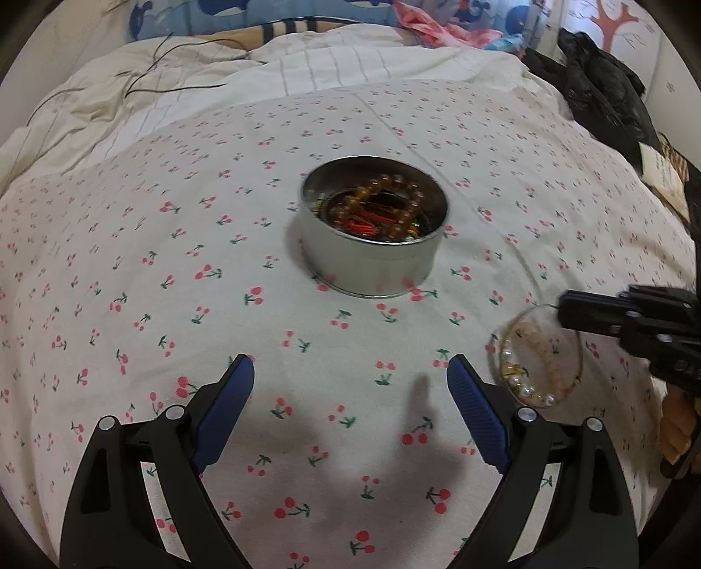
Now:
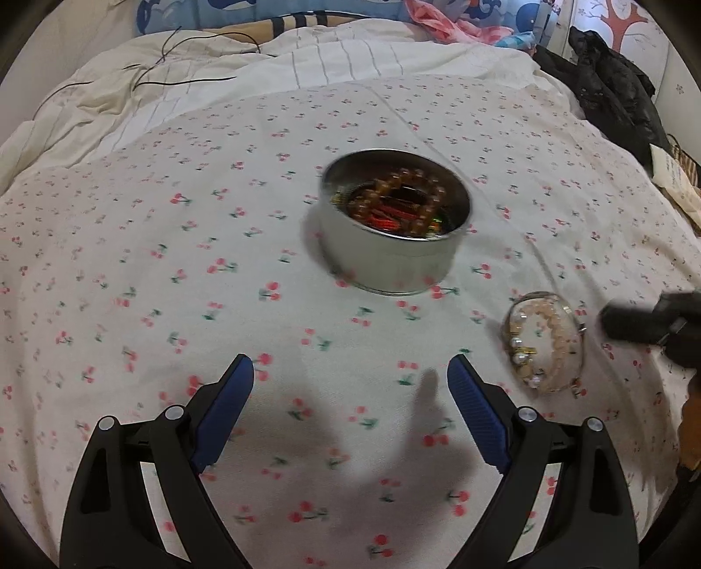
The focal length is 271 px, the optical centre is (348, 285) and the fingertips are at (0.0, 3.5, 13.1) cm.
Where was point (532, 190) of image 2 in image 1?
[515, 192]
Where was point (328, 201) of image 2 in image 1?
[309, 208]
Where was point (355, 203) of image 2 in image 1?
[335, 209]
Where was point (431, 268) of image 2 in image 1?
[410, 272]
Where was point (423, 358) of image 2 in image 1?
[401, 359]
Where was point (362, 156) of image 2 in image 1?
[343, 164]
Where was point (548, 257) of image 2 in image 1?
[530, 258]
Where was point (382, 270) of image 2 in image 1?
[361, 274]
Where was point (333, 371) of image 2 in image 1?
[314, 371]
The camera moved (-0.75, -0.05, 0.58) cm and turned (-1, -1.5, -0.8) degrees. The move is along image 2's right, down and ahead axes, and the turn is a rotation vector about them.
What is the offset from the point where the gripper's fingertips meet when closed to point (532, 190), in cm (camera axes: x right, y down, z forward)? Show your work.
Match in image 1: (515, 192)
Lens distortion: too large to triangulate
Depth ~ 21.4 cm
Right of the camera ~ 18.6 cm
Down from the camera ~ -9.6 cm
Offset = (right, down, depth) - fingertips = (18.6, -9.6, 21.4) - (0.0, 3.5, 13.1) = (18.6, -13.1, 8.3) cm
Would the fingertips close on that exact spot? no
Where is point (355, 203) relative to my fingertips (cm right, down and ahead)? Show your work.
Match in image 1: (335, 209)
Lens distortion: small
With the camera's turn undone = (335, 209) rotated by (1, 1.5, 0.8) degrees = (343, 204)
Disparity in x = 343 - 355 = -12 px
Pixels from centre = 343 - 348 = -5 px
Depth = (focal length * move right - pixels from centre * move ahead) / disparity = (271 * (-0.75) - (-5) * 0.58) / (-12) = (-203.25 - (-2.9)) / (-12) = -200.35 / (-12) = 16.7 cm
Right of the camera ~ 0.4 cm
Down from the camera ~ -5.2 cm
Offset = (right, down, depth) - fingertips = (0.4, -5.2, 16.7) - (0.0, 3.5, 13.1) = (0.4, -8.7, 3.6) cm
Would the fingertips close on that exact spot? no
